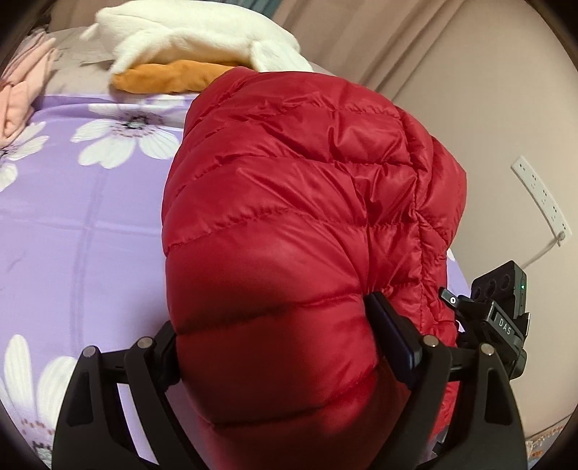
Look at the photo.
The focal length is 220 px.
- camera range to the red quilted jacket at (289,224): 8.1 cm
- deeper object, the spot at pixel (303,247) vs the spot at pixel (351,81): The spot at pixel (351,81)
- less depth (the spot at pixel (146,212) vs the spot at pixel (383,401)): The spot at pixel (383,401)
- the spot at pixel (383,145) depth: 10.2 cm
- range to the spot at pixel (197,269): 7.5 cm
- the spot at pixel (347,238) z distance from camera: 9.4 cm
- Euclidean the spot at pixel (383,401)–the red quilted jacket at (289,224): 8.3 cm
